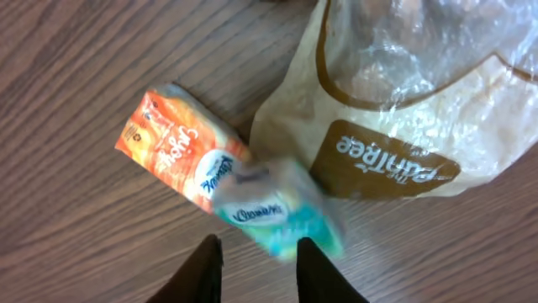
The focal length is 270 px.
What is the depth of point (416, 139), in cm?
13.9
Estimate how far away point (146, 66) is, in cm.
18.0
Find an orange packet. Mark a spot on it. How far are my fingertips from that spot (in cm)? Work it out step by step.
Where the fingertips would meet: pixel (266, 250), depth ≈ 9.5 cm
Orange packet: pixel (176, 139), depth ≈ 16.6 cm
Ahead = object depth - fingertip depth = 16.6 - 9.5 = 7.1 cm
Right of the fingertips ≈ -5.4 cm
Down from the fingertips ≈ -4.2 cm
Distance = sqrt(ahead^2 + right^2 + down^2) = sqrt(7.1^2 + (-5.4)^2 + (-4.2)^2) = 9.9 cm
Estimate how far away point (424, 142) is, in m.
0.139
